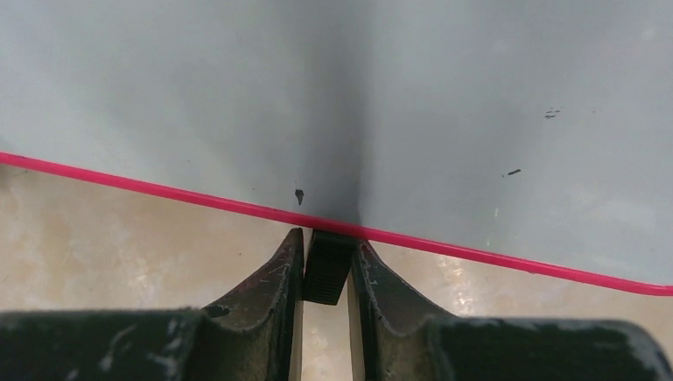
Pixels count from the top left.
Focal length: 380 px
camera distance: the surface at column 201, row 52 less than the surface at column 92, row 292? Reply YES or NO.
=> YES
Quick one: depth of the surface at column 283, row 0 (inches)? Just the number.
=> 5.3
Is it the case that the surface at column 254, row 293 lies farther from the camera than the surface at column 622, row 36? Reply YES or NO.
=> NO
